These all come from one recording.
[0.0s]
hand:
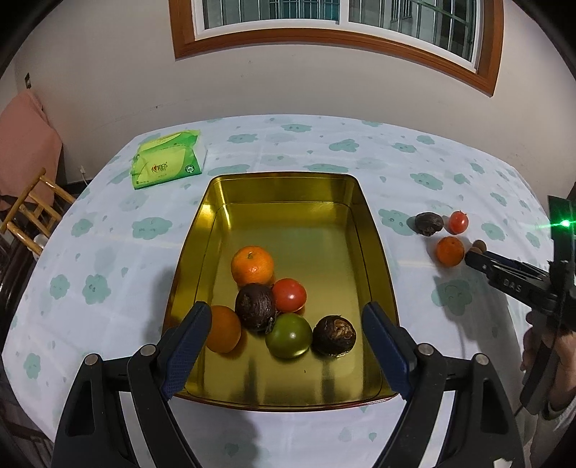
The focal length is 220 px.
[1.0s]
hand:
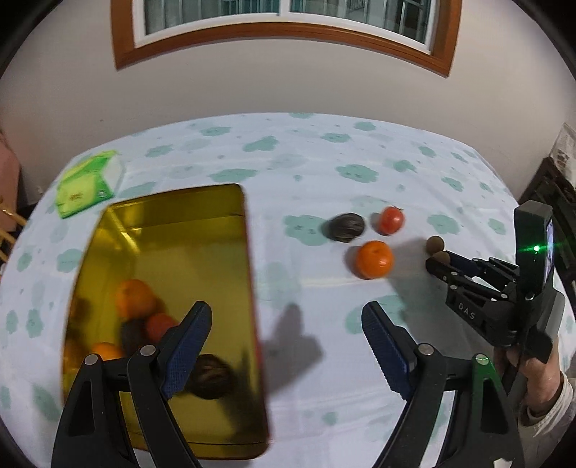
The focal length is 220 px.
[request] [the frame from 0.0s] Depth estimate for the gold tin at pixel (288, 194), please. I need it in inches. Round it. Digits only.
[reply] 11
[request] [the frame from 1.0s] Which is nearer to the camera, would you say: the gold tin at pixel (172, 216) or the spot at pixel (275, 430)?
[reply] spot at pixel (275, 430)
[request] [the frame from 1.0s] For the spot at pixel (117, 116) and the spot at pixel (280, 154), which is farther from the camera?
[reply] spot at pixel (117, 116)
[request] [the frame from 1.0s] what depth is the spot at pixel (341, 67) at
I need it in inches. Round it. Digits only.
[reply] 27
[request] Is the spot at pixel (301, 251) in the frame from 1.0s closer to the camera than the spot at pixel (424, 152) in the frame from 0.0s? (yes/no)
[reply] Yes.
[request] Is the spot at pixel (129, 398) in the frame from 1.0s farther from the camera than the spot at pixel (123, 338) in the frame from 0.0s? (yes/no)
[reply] No.
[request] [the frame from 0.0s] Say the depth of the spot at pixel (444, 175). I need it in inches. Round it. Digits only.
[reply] 14
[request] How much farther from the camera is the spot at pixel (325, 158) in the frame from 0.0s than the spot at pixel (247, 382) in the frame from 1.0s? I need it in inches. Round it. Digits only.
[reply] 8
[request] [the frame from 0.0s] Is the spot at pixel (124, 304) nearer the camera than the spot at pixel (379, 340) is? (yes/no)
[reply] No.
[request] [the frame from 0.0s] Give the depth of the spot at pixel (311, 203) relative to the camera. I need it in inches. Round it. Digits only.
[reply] 11
